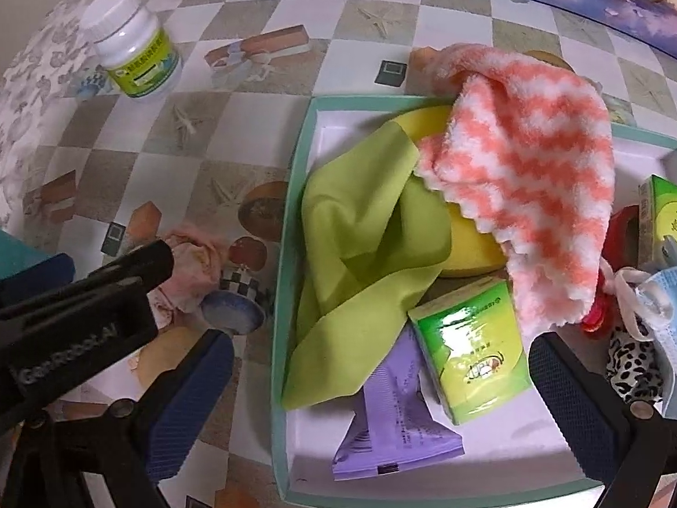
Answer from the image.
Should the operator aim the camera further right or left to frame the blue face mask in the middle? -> right
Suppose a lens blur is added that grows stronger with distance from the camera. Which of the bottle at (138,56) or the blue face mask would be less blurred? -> the blue face mask
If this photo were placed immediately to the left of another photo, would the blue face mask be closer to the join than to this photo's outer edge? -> yes
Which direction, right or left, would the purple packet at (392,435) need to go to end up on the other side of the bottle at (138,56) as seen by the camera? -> left
